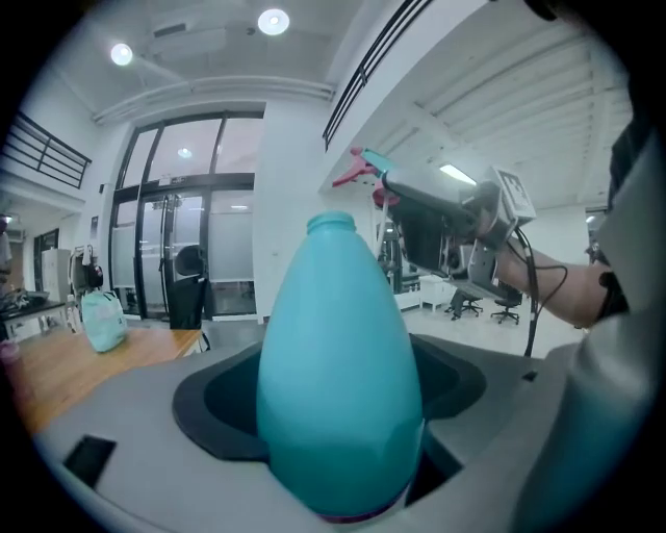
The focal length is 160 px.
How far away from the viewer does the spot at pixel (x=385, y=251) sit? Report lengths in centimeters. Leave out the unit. 305.0
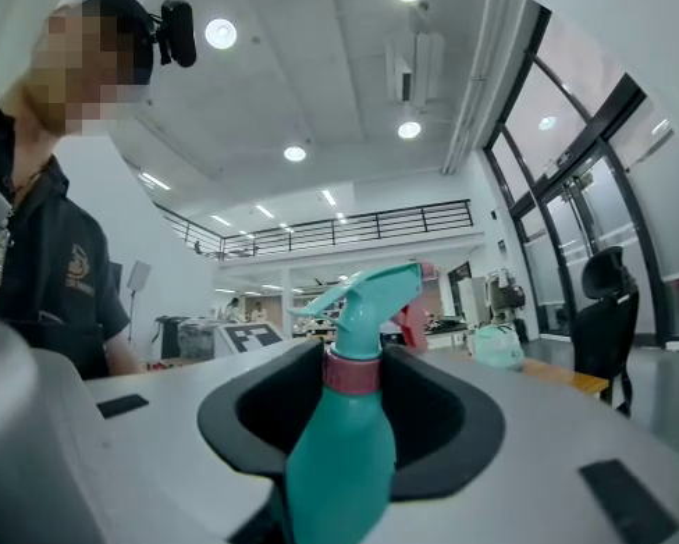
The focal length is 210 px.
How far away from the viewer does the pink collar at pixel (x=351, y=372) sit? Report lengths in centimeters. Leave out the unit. 8.8
